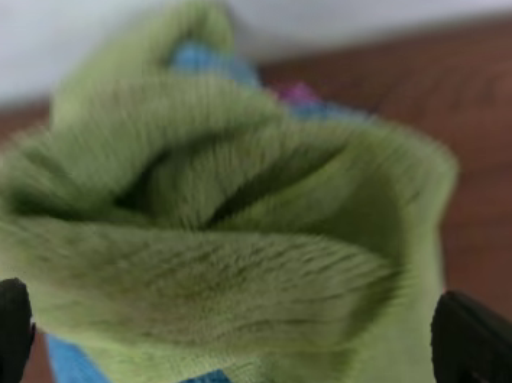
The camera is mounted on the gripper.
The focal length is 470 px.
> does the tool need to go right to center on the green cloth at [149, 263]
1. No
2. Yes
1
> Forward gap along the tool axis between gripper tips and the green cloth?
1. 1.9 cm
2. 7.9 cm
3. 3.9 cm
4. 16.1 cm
3
